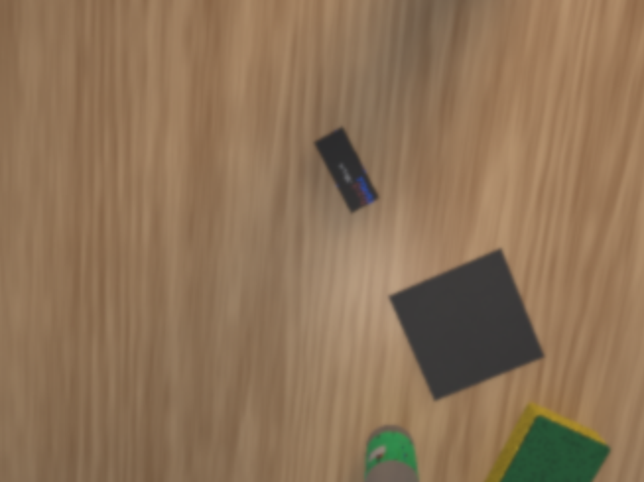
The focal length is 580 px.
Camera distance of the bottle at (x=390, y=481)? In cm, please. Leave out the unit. 42.3
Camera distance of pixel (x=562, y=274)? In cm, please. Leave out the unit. 48.9
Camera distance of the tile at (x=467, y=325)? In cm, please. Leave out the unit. 49.8
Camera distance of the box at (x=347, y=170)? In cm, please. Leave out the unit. 47.2
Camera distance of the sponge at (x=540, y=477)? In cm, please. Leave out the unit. 47.1
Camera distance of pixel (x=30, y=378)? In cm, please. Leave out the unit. 54.6
